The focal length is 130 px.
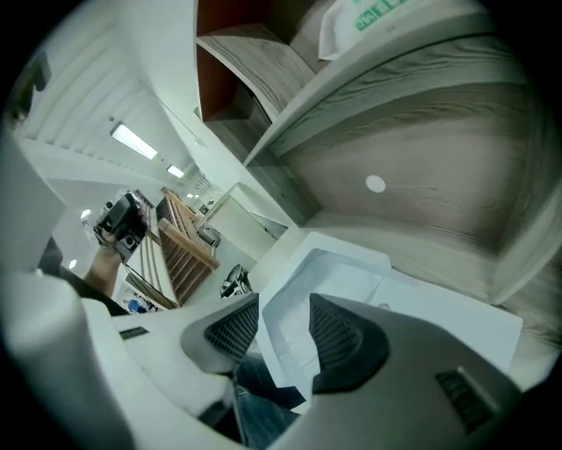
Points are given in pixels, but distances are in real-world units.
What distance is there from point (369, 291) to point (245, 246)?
3.398 ft

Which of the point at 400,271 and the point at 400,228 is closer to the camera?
the point at 400,271

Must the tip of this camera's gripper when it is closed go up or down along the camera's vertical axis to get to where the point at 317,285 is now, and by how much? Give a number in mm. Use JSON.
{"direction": "down", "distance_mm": 101}

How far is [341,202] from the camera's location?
43.6cm

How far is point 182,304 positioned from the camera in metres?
2.14

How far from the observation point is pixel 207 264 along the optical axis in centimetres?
218.3

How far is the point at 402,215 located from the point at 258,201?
140.4cm

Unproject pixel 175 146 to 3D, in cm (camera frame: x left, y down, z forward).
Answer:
(247.7, -188.9, 227.3)

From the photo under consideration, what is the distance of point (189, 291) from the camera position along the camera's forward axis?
2.19 m

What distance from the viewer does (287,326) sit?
11.91 inches

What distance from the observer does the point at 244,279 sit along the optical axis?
1.29m

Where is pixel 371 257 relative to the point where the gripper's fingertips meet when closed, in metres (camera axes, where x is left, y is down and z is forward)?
(-0.184, 0.007, 0.126)

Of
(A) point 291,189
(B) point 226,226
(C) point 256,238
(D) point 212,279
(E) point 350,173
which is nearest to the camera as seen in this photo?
(E) point 350,173

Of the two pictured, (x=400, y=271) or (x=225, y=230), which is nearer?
(x=400, y=271)

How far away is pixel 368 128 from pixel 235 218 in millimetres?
991

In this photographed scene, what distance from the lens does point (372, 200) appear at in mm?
323

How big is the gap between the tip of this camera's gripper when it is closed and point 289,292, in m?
0.28

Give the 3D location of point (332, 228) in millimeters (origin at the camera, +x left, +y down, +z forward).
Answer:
(-178, 4, 454)

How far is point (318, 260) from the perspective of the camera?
0.36 meters

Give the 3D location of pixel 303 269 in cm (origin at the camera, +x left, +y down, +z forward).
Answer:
(-6.0, 11.9, 36.7)

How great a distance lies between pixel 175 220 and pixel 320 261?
2961 millimetres

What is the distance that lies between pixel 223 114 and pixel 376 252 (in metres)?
0.60

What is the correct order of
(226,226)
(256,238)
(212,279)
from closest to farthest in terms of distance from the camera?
(226,226) < (256,238) < (212,279)

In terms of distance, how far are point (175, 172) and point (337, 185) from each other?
4090 millimetres

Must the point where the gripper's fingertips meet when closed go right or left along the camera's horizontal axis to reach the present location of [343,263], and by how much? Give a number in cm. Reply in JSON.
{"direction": "right", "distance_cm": 16.3}

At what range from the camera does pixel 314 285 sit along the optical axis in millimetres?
338
